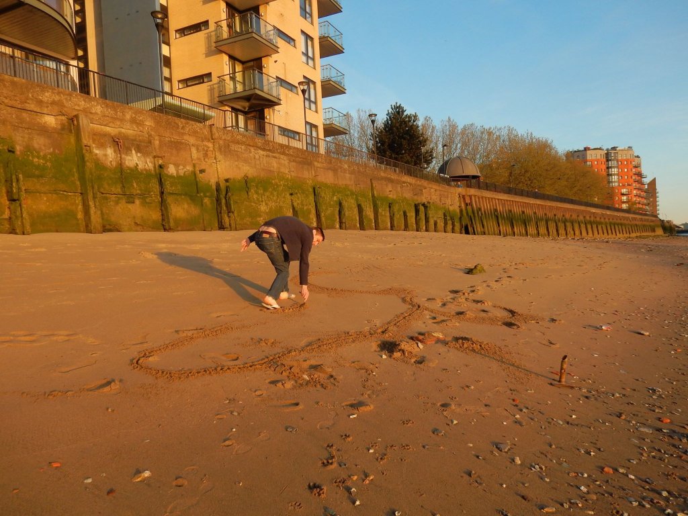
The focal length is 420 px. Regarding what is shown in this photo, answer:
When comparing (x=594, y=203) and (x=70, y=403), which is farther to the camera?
(x=594, y=203)

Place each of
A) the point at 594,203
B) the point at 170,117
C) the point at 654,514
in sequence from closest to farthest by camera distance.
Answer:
1. the point at 654,514
2. the point at 170,117
3. the point at 594,203

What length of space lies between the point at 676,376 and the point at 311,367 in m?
3.73

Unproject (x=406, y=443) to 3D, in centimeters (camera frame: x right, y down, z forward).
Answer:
(42, 123, 279)

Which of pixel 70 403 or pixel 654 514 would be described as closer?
pixel 654 514

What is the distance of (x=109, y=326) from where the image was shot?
470 centimetres

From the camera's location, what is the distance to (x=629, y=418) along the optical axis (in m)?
3.31

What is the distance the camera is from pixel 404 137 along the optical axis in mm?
41875

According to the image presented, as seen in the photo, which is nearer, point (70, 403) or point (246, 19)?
point (70, 403)

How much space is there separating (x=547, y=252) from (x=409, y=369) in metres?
12.9

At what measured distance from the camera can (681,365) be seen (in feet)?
15.1

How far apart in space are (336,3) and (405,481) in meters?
36.7

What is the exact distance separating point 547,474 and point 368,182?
20866 mm

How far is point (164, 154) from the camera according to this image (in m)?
13.0

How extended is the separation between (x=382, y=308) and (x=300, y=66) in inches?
1066

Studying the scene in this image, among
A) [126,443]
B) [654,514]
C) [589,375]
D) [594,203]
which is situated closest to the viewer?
[654,514]

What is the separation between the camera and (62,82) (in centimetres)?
1329

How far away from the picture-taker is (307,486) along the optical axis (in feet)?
7.54

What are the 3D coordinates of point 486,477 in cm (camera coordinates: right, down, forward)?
(84, 129, 246)

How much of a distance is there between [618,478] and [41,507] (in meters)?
3.13

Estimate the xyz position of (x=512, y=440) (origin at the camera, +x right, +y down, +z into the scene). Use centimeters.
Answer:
(117, 126, 290)

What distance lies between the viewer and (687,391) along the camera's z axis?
155 inches

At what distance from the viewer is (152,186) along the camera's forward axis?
1259cm
